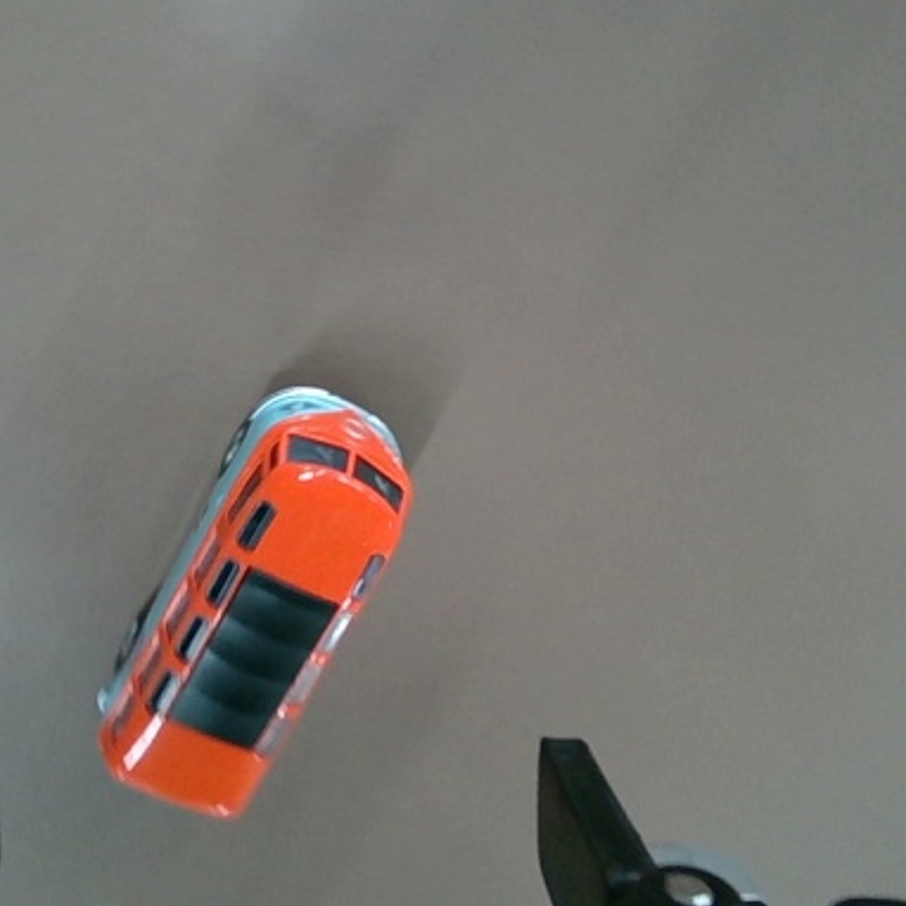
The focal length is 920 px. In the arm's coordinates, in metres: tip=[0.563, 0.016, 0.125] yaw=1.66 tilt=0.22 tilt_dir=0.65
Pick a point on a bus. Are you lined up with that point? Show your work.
Bus: at (259, 605)
Spot straight below the gripper: (255, 574)
Offset right in the image ≈ 0.000 m
Offset up in the image ≈ -0.009 m
Image right, in the arm's axes = (cos(yaw), sin(yaw)) = (cos(1.66), sin(1.66)) = (-0.089, 0.996)
Image up, in the arm's axes = (-sin(yaw), cos(yaw)) = (-0.996, -0.089)
Move = offset right * image right + offset up * image up = 0.000 * (-0.089, 0.996) + (-0.009) * (-0.996, -0.089) = (0.009, 0.001) m
Goal = tip + move = (0.563, 0.016) + (0.009, 0.001) = (0.572, 0.017) m
Length of the move = sqrt(0.009^2 + 0.001^2) = 0.009 m
Lined up (within 0.02 m)? 0.009 < 0.02, so yes
